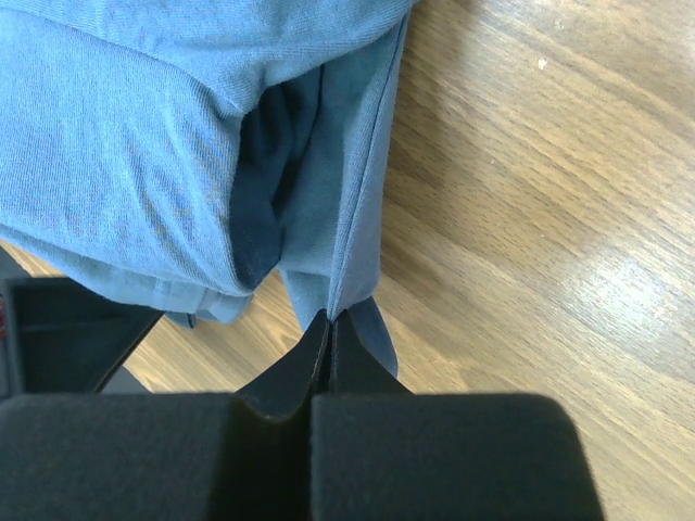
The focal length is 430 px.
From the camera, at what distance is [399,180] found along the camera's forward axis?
17.4 cm

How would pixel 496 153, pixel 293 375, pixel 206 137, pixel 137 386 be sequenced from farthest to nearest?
pixel 137 386 → pixel 496 153 → pixel 206 137 → pixel 293 375

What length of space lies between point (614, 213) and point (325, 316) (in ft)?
0.332

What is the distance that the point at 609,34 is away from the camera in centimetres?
12.2

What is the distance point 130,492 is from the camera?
30mm

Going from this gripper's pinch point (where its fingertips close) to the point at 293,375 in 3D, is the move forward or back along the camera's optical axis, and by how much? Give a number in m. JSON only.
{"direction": "back", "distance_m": 0.059}

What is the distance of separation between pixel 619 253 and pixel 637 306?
2.1 centimetres

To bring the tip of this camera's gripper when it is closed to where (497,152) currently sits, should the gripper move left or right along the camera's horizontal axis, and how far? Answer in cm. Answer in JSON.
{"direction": "right", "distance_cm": 5.7}

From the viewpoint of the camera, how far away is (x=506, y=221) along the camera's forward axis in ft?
0.523

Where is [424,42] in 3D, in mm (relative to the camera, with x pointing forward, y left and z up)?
(147, -26, 76)

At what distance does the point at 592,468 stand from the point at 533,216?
11.8 centimetres

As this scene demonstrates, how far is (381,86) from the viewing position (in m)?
0.141

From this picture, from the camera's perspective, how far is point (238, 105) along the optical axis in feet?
0.393

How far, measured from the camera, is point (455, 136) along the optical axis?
0.510 feet

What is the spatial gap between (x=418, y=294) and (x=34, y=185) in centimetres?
14.8

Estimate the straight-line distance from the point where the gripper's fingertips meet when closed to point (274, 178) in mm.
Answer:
63

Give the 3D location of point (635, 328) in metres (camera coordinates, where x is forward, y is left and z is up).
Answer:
(0.152, -0.103, -0.023)

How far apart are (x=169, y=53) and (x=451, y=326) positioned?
148mm

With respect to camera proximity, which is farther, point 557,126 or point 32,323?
point 32,323

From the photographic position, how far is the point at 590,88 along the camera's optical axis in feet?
0.426

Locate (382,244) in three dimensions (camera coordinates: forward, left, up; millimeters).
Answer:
(191, -15, 8)

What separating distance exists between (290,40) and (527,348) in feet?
0.476

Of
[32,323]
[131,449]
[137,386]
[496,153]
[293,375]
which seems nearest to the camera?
[131,449]

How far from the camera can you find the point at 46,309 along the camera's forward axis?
0.197m

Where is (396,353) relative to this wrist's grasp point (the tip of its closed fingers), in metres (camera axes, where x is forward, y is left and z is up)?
(0.064, -0.029, -0.025)

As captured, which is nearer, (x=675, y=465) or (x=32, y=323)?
(x=675, y=465)

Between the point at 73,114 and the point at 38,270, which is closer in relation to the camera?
the point at 73,114
